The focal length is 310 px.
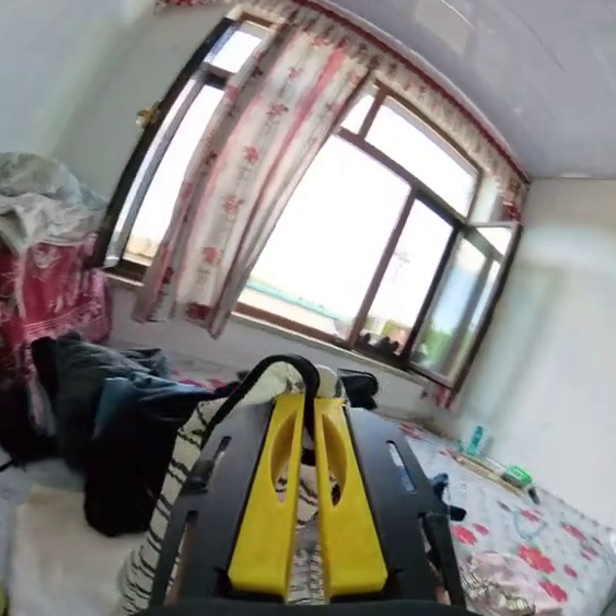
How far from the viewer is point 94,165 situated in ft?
4.68

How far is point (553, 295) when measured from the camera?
7.524 ft

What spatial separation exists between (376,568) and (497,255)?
11.086 ft

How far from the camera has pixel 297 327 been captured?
2.50m

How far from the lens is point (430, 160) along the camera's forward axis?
285.9 centimetres

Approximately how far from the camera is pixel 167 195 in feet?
6.83

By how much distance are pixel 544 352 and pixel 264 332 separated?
238.4 centimetres

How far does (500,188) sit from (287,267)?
88.99 inches

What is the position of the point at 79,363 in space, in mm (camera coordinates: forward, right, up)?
(678, -605, -107)

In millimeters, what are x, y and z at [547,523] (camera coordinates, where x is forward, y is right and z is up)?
(1251, 1578, -1249)

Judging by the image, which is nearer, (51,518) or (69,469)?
(51,518)

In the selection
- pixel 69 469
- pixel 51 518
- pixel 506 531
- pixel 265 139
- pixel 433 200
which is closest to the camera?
pixel 51 518

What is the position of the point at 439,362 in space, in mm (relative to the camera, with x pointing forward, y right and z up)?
(2825, 1289, -485)

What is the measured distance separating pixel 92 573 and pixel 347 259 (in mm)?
2616

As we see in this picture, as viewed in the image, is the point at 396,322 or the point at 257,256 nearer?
the point at 257,256

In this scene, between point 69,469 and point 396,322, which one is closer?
point 69,469

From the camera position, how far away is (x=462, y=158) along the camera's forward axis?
9.566ft

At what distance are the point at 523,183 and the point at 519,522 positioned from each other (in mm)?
3229

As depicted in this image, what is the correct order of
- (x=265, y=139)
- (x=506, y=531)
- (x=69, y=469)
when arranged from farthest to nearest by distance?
(x=265, y=139) → (x=506, y=531) → (x=69, y=469)

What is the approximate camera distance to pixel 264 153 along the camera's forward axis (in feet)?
6.72

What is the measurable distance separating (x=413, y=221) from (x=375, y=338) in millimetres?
1191

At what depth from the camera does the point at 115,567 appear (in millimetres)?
377

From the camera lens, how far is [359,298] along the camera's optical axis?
2.77m
